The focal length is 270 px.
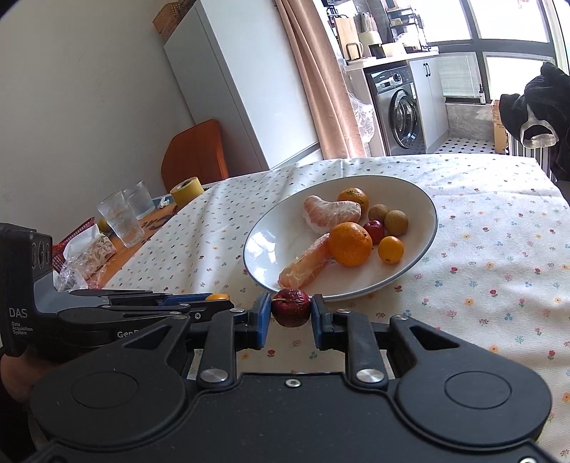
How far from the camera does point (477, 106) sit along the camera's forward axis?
1.876 m

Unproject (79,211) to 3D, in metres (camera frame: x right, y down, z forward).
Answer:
(-1.088, -0.124, 1.033)

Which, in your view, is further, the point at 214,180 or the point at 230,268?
the point at 214,180

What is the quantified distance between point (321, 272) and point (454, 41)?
9.114 feet

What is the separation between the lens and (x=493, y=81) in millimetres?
1625

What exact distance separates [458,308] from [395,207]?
145mm

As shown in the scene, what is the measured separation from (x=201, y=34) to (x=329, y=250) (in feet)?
3.657

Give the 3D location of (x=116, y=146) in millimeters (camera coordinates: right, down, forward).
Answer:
(-916, -465, 1104)

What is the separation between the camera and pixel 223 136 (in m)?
1.186

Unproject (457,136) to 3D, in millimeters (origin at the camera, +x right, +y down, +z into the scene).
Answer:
(1700, -1023, 2213)

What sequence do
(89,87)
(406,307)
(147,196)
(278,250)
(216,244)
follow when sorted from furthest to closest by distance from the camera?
(89,87)
(147,196)
(216,244)
(278,250)
(406,307)

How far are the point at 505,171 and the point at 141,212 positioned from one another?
2.879ft

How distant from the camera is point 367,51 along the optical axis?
5.270 feet

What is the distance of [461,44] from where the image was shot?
161.5 cm

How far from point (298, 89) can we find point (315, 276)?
1113mm

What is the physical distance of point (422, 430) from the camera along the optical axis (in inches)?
1.43

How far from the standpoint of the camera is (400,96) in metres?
1.572

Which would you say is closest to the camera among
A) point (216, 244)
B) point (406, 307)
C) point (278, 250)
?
point (406, 307)

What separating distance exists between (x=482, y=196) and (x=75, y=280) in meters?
0.760

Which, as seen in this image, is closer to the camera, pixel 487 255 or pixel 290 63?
pixel 487 255

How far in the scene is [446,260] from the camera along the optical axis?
0.223m

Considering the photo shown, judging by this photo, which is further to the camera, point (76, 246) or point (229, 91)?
point (229, 91)

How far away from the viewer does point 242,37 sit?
0.865 metres
